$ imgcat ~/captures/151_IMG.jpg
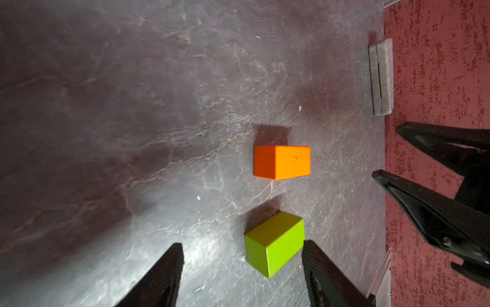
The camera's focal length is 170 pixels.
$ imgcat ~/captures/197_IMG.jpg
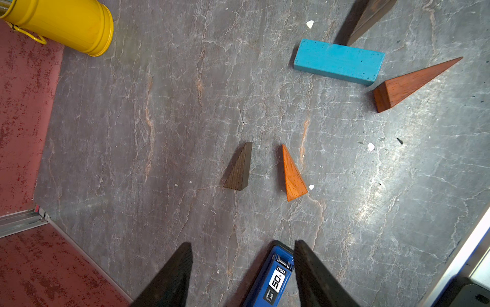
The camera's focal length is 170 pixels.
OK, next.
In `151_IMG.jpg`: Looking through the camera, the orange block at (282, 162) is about 0.160 metres away.
